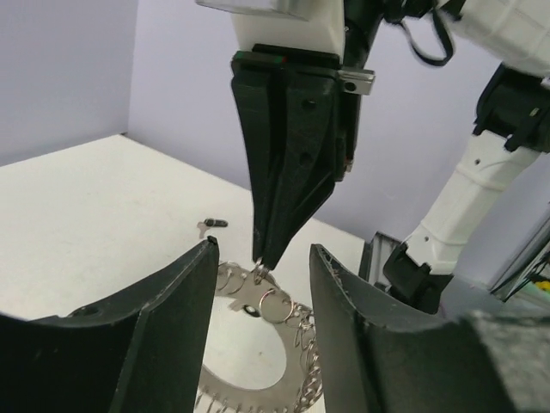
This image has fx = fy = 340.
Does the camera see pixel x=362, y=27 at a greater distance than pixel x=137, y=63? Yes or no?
No.
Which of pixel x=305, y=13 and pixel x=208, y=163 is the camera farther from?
pixel x=208, y=163
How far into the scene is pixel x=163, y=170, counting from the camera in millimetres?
804
